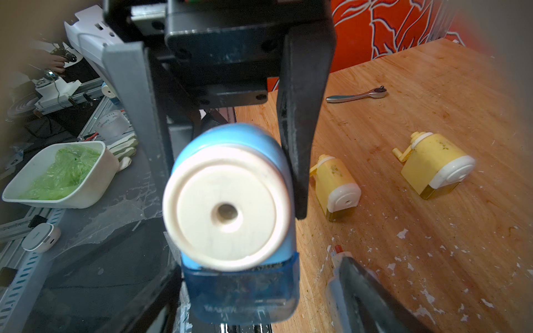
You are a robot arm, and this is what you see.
(1) What's the planar correction from the current tool axis to the light blue pencil sharpener in inches?
Solution: left: 0.5 / up: 1.6
